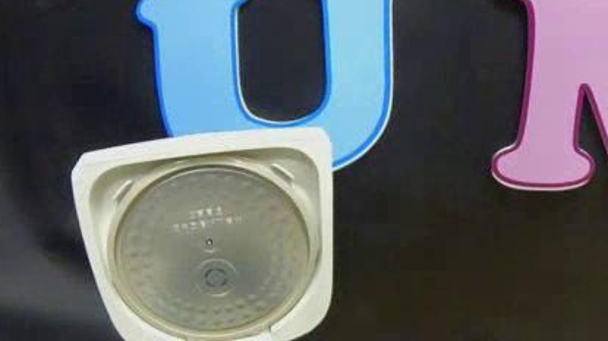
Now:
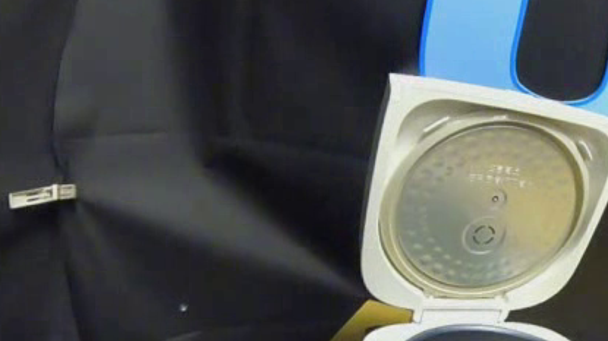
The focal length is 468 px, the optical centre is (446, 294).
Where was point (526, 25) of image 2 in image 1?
[243, 54]
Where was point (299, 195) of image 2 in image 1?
hidden
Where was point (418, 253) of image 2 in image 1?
[163, 308]
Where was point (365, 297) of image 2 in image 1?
out of view
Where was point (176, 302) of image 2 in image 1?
out of view
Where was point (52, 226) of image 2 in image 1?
out of view
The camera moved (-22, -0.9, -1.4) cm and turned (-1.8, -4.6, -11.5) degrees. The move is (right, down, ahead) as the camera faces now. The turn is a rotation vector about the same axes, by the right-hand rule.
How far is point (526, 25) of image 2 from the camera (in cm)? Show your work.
Same point in image 1: (243, 54)
Lens distortion: too large to triangulate
Estimated depth ≈ 44.4 cm
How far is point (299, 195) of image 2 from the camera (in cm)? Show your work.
Same point in image 1: hidden, so can't triangulate
Estimated depth ≈ 64.1 cm
